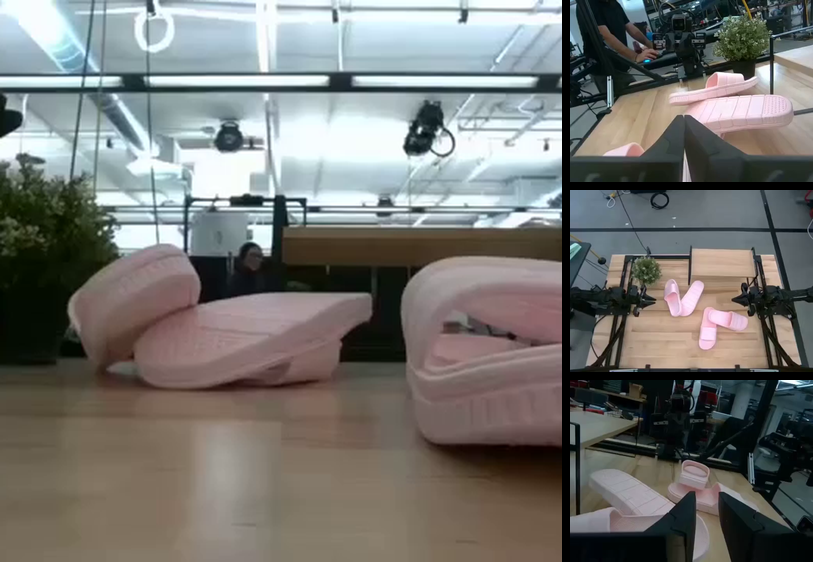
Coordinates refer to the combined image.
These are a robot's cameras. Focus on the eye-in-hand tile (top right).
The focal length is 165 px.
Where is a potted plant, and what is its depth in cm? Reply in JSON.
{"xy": [743, 41], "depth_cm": 48.3}
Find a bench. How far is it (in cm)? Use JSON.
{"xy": [638, 114], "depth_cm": 57.0}
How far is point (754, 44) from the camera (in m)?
0.478
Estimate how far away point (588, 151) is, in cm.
44.0
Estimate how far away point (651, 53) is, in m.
1.098
